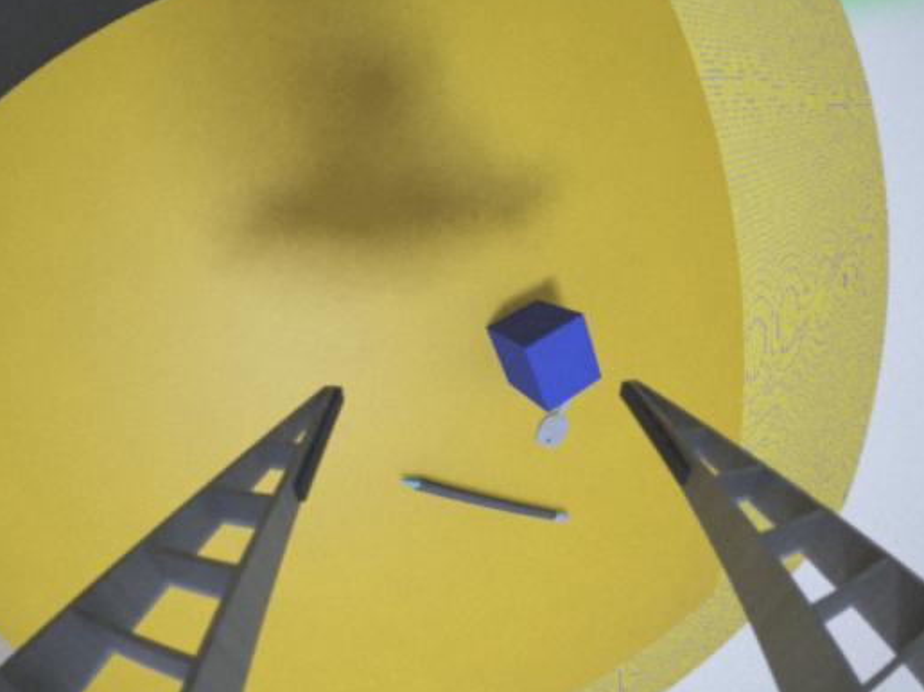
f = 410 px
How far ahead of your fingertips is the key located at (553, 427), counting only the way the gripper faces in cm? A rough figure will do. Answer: 14 centimetres
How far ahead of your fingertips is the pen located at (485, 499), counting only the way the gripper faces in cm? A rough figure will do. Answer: 11 centimetres
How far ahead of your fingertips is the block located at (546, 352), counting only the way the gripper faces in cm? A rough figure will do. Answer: 10 centimetres
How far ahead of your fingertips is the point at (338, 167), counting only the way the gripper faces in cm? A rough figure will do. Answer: 13 centimetres
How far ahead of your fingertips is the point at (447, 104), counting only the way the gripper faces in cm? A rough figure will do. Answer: 16 centimetres
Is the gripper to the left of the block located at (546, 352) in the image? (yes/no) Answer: yes
